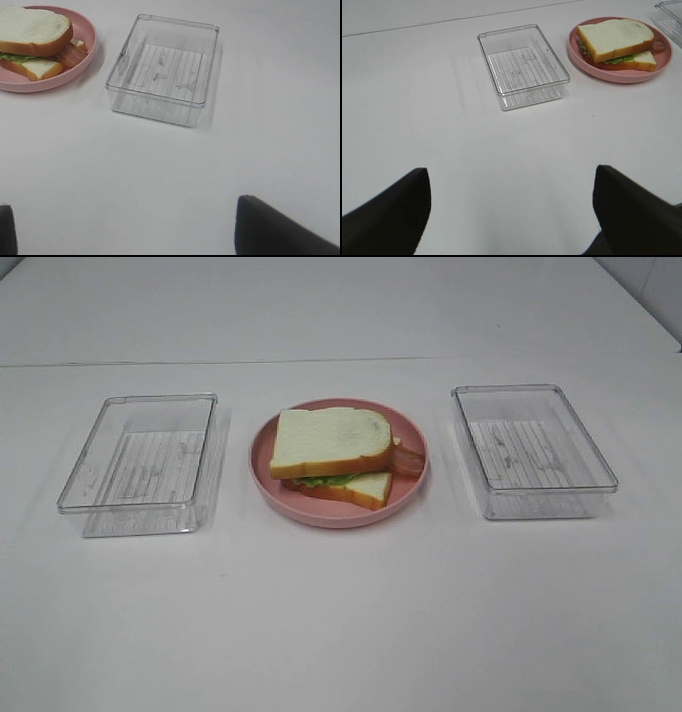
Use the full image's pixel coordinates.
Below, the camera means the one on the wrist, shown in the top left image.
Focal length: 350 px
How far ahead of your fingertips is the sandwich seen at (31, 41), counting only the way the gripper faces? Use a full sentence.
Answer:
Ignoring sideways offset, the sandwich seen at (31, 41) is ahead of the fingertips along the gripper's axis by 41.7 centimetres.
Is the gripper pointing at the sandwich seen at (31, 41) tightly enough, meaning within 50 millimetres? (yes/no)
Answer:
No.
